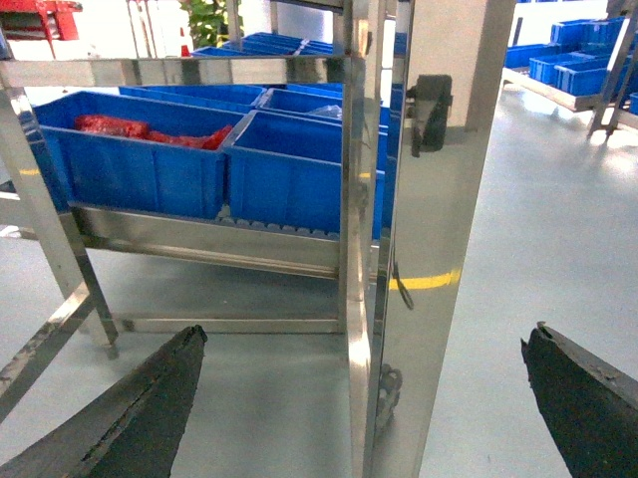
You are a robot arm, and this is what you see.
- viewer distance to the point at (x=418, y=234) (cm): 19.1
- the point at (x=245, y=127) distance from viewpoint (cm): 97.2
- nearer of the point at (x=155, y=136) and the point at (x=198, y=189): point at (x=198, y=189)
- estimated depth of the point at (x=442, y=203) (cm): 18.3
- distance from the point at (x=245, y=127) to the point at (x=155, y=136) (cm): 27.0
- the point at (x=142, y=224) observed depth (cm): 88.0
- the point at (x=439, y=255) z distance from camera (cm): 19.6
